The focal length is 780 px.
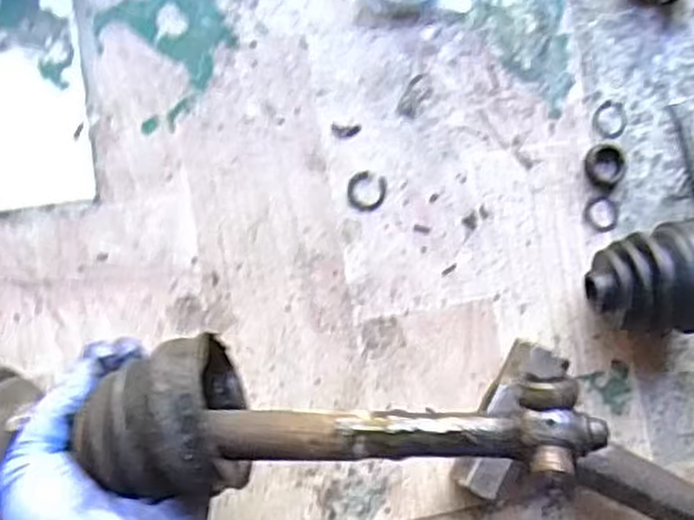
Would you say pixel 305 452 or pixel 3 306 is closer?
pixel 305 452

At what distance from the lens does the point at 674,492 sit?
517 millimetres

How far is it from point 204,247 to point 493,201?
0.687 ft

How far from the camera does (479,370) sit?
55.7cm

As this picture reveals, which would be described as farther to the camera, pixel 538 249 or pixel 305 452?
pixel 538 249

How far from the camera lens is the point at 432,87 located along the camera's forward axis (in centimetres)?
57.3

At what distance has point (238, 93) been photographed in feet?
1.814

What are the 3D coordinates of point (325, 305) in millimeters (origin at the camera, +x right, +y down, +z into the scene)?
(-15, 31, 549)

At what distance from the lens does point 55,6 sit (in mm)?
542

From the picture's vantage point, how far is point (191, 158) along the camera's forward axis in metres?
0.545

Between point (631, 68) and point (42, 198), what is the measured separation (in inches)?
17.39

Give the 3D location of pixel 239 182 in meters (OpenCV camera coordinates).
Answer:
(-0.074, -0.054, 0.547)

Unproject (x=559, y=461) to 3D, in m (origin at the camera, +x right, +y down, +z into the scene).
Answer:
(0.099, 0.094, 0.362)

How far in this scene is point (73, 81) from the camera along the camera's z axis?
21.21 inches

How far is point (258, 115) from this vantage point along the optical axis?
553 millimetres

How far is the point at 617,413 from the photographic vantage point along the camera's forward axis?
57.1cm

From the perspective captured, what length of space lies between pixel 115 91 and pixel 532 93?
0.300 m

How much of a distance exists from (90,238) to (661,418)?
1.413ft

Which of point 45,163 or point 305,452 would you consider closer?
point 305,452

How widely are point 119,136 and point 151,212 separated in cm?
5.7

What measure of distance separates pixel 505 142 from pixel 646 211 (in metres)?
0.123
